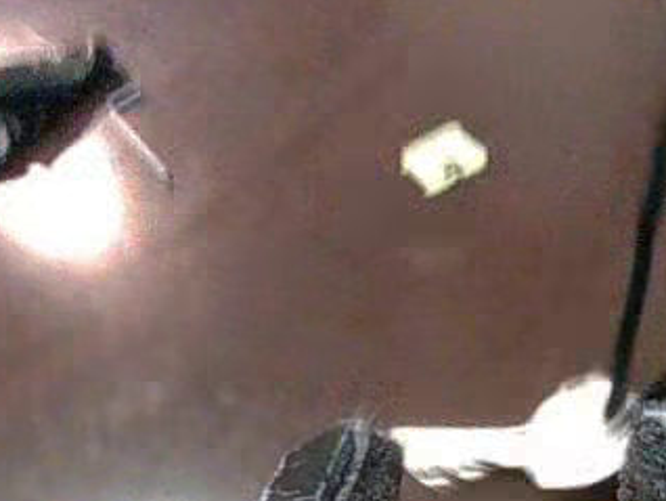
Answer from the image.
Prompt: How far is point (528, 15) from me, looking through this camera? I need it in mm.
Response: 308 millimeters

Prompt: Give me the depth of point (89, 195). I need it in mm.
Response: 296 millimeters

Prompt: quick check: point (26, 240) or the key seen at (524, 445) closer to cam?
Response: The key seen at (524, 445)

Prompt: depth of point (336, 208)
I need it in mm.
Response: 265 millimeters

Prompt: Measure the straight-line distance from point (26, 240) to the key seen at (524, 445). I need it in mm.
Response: 178 millimeters

